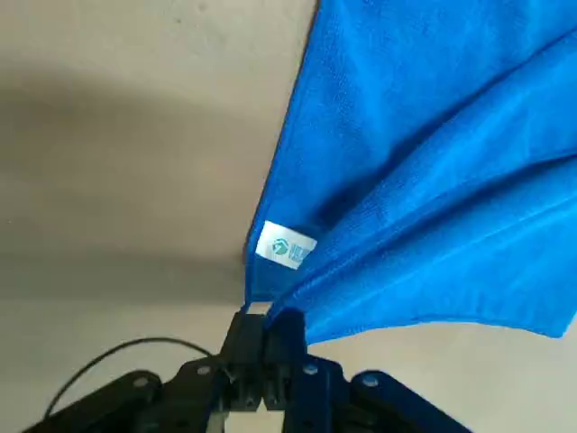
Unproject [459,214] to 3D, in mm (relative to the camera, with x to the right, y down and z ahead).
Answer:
(114, -4, 236)

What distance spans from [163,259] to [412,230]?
6.05 inches

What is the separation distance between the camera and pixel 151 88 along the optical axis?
157mm

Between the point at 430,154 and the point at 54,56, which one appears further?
the point at 430,154

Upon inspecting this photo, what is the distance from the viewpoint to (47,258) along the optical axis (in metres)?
0.175

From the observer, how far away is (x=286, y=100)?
0.180m

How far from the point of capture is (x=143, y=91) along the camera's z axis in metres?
0.157

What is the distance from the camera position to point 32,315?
18.6 centimetres

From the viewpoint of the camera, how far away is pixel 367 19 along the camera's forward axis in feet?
0.564

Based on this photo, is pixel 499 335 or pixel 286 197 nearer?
pixel 286 197

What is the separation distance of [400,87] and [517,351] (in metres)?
0.337

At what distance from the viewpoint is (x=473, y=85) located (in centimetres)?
20.8

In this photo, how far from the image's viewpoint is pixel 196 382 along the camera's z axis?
0.096 meters

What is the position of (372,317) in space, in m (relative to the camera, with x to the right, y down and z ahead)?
(0.061, 0.073, 0.262)

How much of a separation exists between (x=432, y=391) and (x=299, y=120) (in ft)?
1.041

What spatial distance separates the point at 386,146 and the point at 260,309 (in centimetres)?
13.0

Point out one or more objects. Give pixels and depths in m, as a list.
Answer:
- white tag [284,244]: 0.213 m

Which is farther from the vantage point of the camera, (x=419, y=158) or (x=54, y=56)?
(x=419, y=158)
